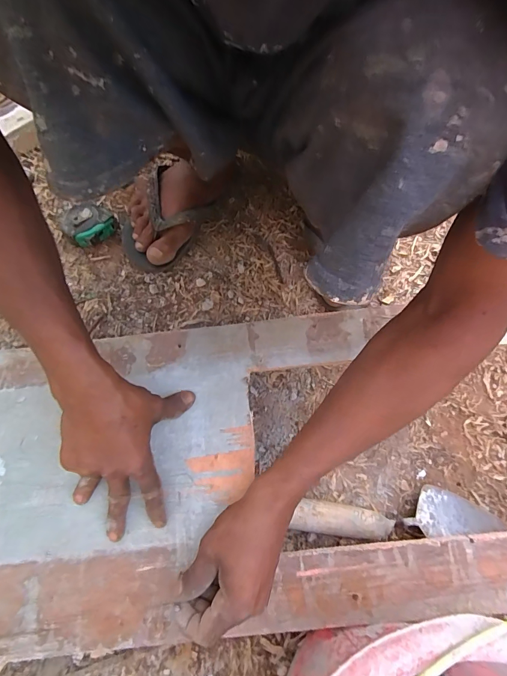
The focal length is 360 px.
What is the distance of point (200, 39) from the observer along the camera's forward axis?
0.751 feet

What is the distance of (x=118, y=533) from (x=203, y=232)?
0.395 meters

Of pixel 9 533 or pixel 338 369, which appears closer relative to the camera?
pixel 9 533

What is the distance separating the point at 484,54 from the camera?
0.147 meters

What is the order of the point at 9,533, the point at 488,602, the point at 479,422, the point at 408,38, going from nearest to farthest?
the point at 408,38 → the point at 488,602 → the point at 9,533 → the point at 479,422

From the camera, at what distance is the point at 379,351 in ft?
0.955

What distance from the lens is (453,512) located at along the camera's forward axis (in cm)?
42.7

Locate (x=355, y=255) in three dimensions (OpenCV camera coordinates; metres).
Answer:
(0.055, -0.045, 0.191)

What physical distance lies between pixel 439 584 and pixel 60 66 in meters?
0.475

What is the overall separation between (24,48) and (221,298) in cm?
35.1

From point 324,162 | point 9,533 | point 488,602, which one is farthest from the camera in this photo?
point 9,533

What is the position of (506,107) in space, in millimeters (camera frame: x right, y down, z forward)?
(110, -101, 156)

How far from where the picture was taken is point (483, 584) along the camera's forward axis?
12.91 inches

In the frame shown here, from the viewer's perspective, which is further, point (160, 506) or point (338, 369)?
point (338, 369)

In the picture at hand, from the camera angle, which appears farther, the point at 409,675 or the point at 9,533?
the point at 9,533

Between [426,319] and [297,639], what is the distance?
1.192ft

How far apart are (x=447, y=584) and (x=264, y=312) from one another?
0.354m

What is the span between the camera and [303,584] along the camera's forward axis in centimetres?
33.9

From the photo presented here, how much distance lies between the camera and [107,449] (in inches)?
11.92

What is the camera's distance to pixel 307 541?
418 mm

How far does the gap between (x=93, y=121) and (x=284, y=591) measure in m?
0.411

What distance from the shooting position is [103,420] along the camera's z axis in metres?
0.297

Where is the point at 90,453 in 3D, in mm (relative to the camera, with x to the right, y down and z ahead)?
(-139, 98, 302)
